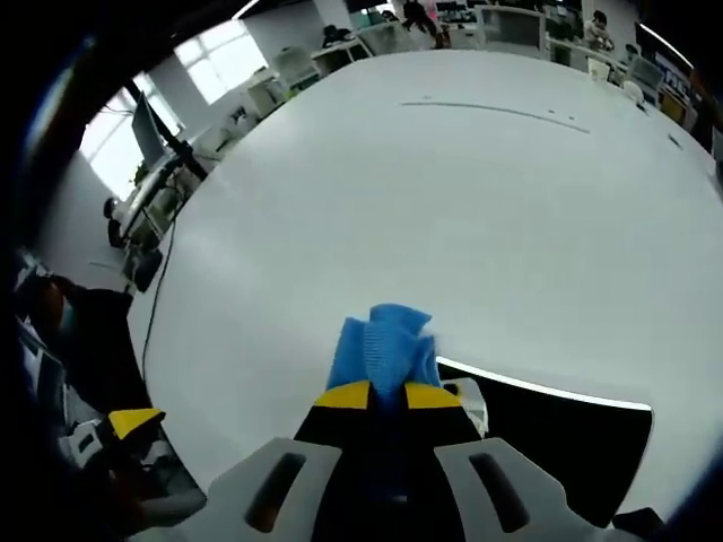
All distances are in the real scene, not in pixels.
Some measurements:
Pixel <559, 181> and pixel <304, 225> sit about 260 millimetres from each other.
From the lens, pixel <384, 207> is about 206 millimetres away.
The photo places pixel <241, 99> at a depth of 3013 millimetres.
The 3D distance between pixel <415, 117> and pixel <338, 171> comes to 143 millimetres.
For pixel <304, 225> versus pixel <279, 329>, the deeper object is pixel <304, 225>.
